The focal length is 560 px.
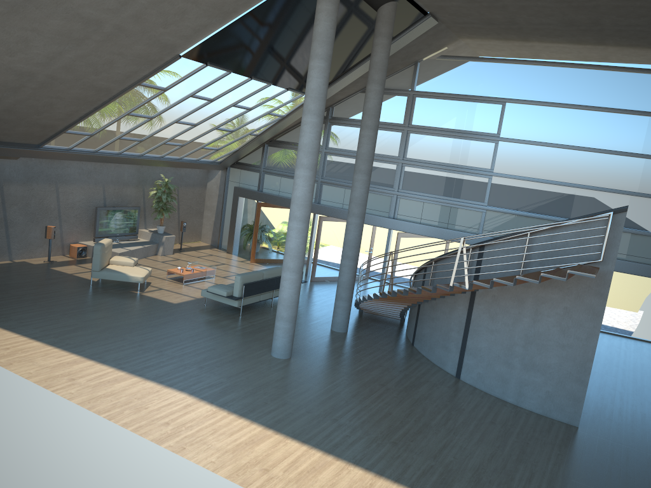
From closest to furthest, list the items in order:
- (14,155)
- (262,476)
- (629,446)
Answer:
(262,476) < (629,446) < (14,155)

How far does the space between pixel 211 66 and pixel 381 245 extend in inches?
614

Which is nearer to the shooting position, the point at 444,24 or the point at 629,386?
the point at 629,386

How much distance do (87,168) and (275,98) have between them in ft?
18.8

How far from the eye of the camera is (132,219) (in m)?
17.0

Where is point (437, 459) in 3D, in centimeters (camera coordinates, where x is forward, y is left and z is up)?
(751, -150, -287)

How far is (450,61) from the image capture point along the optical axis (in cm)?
1473

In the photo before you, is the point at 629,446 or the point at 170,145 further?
the point at 170,145

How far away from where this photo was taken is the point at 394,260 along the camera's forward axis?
15.3 meters

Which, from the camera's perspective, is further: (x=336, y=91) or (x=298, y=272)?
(x=336, y=91)

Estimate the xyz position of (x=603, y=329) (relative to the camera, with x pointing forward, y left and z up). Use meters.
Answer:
(15.86, -7.81, -2.41)

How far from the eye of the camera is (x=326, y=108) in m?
16.6

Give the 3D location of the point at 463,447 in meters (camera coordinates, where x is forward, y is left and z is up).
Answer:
(7.94, -1.94, -2.86)

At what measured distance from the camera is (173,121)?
1405 cm

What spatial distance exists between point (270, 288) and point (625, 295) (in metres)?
15.7

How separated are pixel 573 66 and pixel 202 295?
1030 centimetres

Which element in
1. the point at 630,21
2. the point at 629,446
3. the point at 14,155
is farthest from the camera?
the point at 14,155

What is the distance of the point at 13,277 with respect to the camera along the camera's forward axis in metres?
13.0

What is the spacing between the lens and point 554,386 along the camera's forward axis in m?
9.28

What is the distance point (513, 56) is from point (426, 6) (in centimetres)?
482

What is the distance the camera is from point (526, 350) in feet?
31.2

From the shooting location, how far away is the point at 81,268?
14.6 metres

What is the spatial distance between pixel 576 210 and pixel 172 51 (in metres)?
10.0
